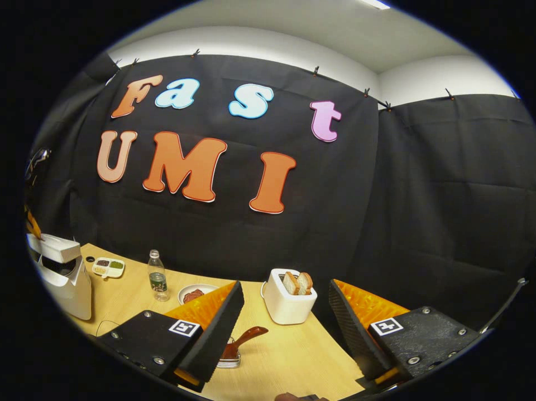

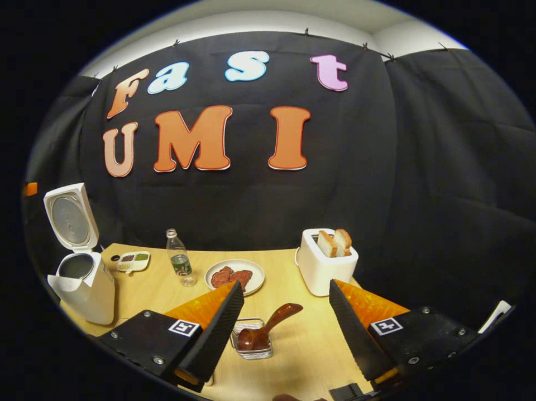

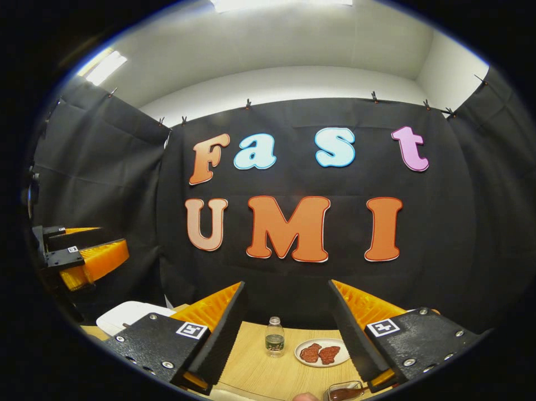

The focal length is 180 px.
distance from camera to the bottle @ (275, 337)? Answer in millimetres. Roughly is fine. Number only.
383
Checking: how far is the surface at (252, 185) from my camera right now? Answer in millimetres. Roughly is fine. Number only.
876
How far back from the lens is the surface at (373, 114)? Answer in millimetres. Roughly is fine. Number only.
774
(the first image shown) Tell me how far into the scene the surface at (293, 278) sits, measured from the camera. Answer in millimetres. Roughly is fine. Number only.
512
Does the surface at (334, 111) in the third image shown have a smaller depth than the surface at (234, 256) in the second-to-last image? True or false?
False
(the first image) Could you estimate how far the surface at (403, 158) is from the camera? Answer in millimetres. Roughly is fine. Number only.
777
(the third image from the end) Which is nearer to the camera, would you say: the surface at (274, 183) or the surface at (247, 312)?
surface at (247, 312)
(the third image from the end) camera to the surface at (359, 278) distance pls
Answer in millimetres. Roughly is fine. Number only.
822
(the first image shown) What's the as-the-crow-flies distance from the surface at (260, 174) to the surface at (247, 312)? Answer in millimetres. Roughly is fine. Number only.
668
